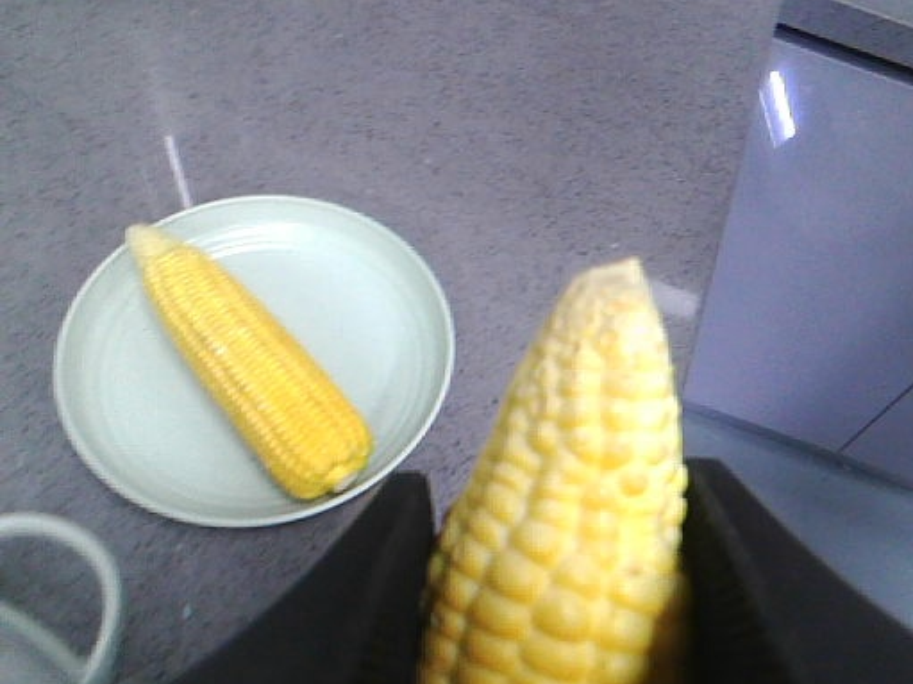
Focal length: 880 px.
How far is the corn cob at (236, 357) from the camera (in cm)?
41.2
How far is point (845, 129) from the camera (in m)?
0.897
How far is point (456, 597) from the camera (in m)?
0.103
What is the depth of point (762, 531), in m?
0.098
